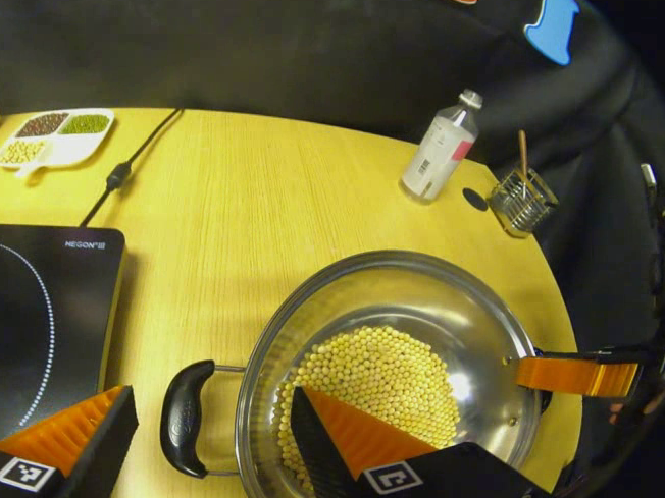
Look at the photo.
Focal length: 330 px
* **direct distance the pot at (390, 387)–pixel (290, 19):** 48.2 cm
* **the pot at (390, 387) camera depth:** 25.1 cm
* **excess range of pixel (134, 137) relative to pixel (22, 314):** 21.6 cm
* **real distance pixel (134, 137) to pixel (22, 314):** 31.9 cm
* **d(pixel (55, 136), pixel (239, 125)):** 27.0 cm
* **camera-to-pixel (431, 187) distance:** 44.1 cm
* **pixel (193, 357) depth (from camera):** 22.4 cm
